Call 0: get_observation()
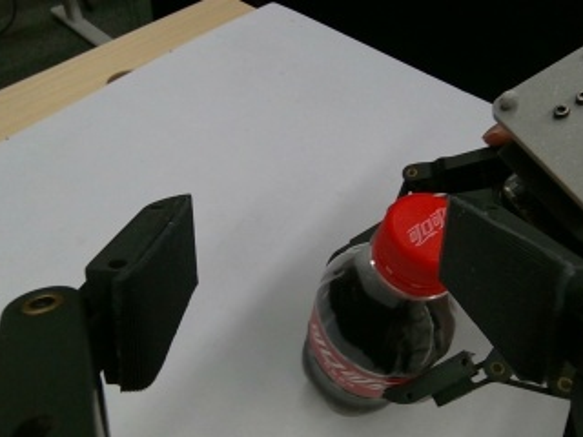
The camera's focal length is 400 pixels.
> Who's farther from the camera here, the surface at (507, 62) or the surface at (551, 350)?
The surface at (507, 62) is more distant.
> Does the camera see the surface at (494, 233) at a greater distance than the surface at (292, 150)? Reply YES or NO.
NO
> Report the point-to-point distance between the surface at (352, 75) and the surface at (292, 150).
It comes to 15 centimetres.
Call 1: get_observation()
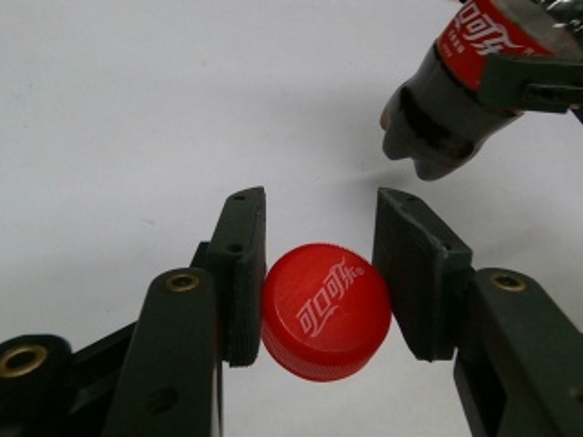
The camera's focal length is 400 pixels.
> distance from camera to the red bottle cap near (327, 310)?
The camera is 9 centimetres from the red bottle cap near (327, 310).
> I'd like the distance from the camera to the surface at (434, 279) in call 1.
Looks like 8 centimetres.
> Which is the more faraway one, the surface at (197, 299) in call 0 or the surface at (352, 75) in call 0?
The surface at (352, 75) in call 0 lies farther out.
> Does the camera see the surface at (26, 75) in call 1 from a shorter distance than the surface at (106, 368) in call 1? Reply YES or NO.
NO
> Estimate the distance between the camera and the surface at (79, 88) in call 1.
The camera is 23 centimetres from the surface at (79, 88) in call 1.
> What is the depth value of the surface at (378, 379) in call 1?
Depth: 22 centimetres.
